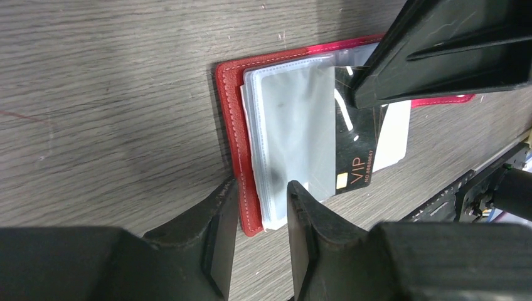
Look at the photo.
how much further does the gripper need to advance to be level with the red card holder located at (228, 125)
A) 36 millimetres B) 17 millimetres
B
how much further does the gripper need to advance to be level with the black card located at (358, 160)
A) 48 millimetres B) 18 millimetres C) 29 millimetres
C
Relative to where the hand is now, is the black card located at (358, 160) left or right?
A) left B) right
B
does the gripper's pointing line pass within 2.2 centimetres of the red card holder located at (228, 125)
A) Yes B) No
B
